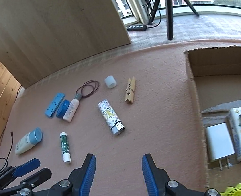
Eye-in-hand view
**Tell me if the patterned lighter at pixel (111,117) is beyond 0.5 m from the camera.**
No

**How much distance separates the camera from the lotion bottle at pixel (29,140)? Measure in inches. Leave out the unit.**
11

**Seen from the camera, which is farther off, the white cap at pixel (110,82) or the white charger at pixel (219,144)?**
white cap

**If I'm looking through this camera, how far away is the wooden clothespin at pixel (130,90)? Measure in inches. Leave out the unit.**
10

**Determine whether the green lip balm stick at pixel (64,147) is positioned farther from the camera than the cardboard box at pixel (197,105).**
Yes

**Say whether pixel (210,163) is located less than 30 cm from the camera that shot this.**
Yes

